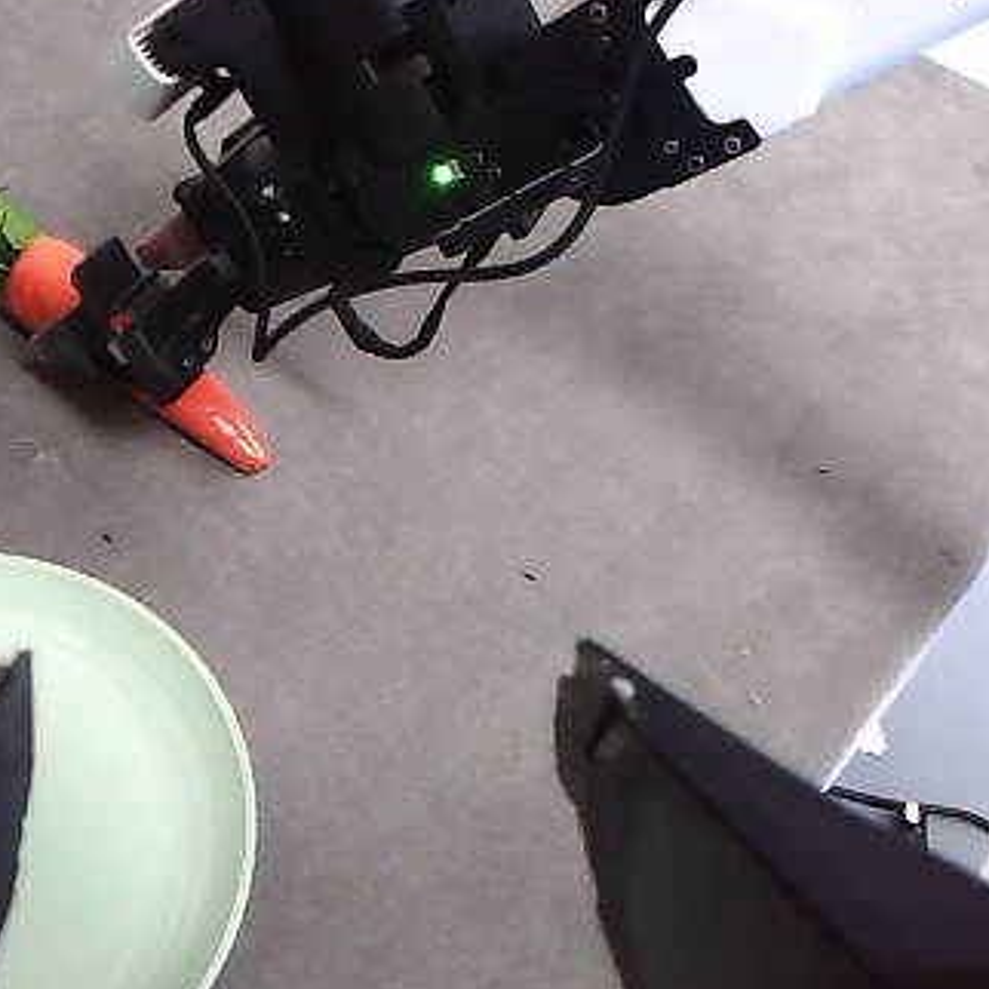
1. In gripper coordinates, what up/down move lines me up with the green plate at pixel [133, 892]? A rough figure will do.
Down: 0.22 m
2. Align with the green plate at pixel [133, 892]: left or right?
Left
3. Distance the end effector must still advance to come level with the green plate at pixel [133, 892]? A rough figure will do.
0.25 m
